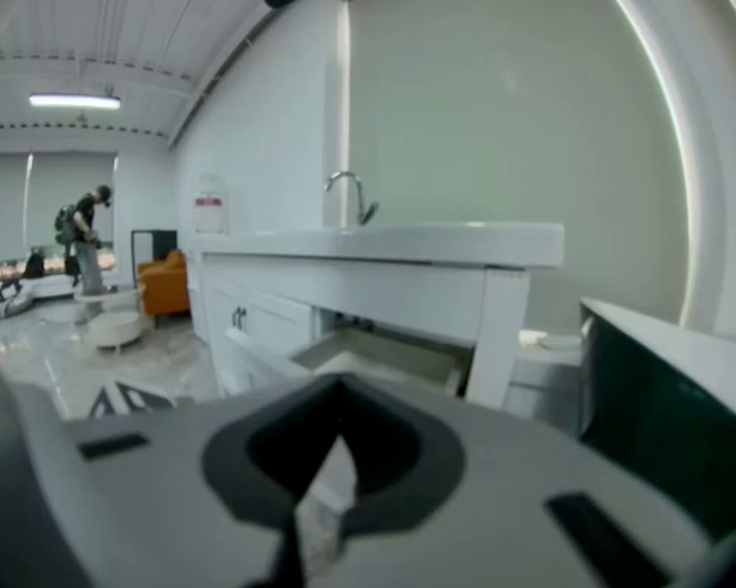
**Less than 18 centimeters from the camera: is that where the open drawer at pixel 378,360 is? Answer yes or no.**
no

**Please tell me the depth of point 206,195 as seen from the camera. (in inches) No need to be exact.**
49

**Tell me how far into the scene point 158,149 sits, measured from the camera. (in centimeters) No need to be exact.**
236

